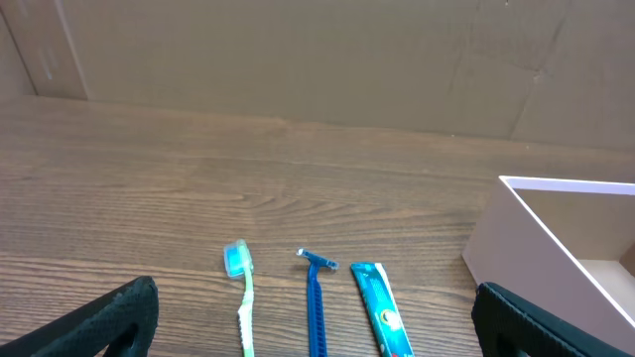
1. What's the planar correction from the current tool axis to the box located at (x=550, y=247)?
Move the gripper 17.1 cm to the right and 7.6 cm down.
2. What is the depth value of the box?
Somewhere near 23.5 cm.
